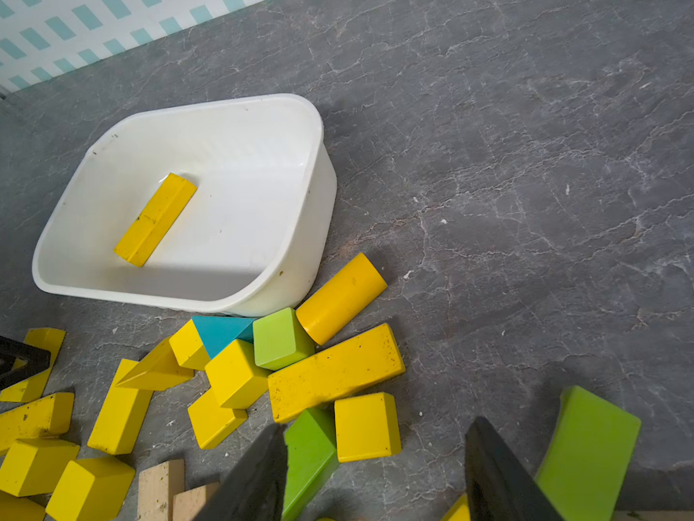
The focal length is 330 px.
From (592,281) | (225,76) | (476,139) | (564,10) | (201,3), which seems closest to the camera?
(592,281)

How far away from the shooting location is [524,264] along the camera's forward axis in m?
0.209

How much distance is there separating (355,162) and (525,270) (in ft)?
0.544

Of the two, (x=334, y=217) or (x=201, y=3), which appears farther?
(x=201, y=3)

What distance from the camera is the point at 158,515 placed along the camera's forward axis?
0.218 metres

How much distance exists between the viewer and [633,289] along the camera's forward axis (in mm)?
181

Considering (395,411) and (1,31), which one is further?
(1,31)

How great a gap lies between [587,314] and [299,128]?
243mm

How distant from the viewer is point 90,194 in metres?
0.327

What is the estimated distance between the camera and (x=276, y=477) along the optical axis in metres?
0.089

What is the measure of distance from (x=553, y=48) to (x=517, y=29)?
0.133 feet

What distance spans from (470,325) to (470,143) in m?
0.140

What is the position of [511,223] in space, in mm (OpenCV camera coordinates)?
(117, -25, 223)

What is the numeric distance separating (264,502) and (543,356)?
0.565ft

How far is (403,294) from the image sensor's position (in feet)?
0.761

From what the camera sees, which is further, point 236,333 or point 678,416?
point 236,333

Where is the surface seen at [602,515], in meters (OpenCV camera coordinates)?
(0.109, 0.102, 0.130)

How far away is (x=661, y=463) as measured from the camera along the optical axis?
0.491 ft

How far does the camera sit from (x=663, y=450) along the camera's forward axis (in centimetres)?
15.1

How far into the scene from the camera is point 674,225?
186 mm

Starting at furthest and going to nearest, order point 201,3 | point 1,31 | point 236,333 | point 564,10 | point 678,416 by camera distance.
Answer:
1. point 1,31
2. point 201,3
3. point 564,10
4. point 236,333
5. point 678,416

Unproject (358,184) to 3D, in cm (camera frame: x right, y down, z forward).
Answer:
(1.1, -6.2, 28.3)

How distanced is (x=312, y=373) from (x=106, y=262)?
250 mm
